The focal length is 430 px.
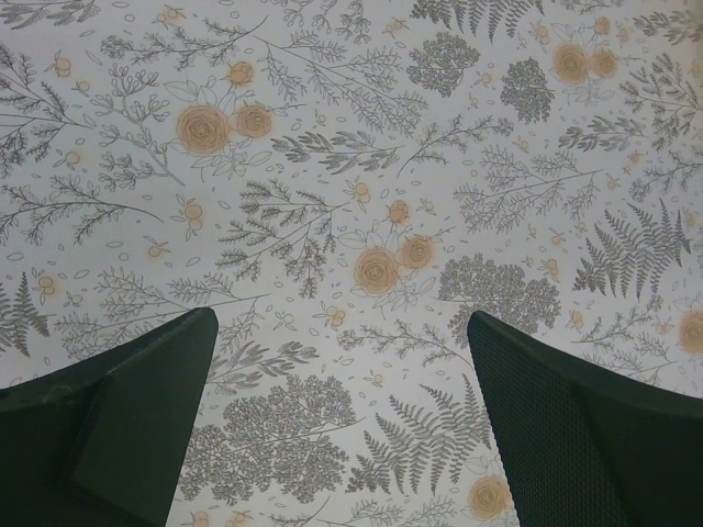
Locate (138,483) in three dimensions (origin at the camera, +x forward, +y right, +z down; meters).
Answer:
(0.097, -0.046, 0.049)

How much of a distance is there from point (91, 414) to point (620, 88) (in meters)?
0.530

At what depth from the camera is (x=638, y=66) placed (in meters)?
0.441

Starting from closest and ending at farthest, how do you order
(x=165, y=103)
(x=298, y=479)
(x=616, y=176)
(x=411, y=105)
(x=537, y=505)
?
(x=537, y=505) → (x=165, y=103) → (x=298, y=479) → (x=411, y=105) → (x=616, y=176)

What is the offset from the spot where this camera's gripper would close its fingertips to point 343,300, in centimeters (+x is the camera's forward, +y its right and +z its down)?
(21.6, 0.2, 1.0)

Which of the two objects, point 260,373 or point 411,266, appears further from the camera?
point 411,266

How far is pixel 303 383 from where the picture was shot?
1.169ft

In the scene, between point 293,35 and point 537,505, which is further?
point 293,35

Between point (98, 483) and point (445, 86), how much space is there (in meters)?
0.396

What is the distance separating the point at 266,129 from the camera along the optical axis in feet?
1.150

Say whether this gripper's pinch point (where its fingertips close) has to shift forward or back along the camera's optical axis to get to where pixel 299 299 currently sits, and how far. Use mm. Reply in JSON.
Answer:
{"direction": "forward", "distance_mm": 207}

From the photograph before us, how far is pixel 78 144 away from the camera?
31.7cm

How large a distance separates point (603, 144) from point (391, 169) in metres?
0.231

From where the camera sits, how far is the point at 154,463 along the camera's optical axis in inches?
4.12

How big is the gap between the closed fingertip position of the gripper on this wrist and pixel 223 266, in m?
0.215

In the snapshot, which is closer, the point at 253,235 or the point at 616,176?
the point at 253,235

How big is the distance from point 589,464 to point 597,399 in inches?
0.49

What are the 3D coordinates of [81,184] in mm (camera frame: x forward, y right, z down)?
(318, -194, -61)

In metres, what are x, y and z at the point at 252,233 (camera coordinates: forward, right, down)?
(0.347, -0.073, -0.028)

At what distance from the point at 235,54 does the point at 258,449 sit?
1.049 ft

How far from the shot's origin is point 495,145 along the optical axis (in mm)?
401

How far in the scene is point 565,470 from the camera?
8.5cm

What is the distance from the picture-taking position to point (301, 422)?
356 millimetres

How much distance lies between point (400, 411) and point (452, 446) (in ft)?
0.202

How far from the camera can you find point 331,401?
0.362 m

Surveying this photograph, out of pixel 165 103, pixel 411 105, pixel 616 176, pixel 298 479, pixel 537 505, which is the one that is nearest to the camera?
pixel 537 505

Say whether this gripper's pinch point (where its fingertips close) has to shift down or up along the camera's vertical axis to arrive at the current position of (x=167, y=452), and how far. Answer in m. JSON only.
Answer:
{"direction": "down", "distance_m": 0.031}
